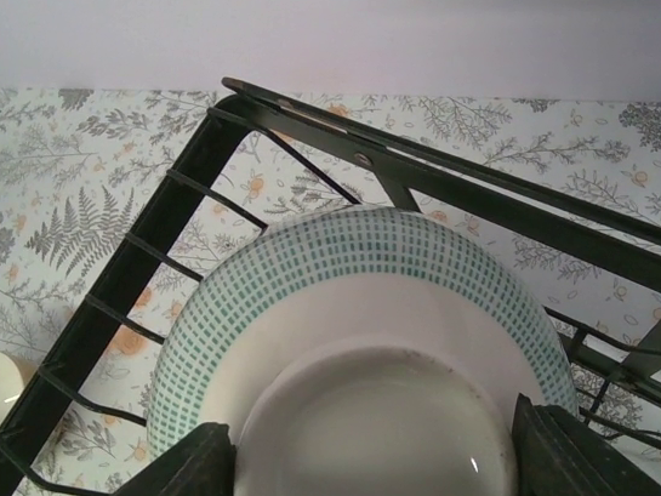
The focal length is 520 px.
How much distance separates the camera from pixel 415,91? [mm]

435mm

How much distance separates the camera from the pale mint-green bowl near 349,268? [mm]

106mm

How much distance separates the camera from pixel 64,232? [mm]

554mm

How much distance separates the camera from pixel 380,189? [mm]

422mm

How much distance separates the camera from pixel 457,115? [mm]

418mm

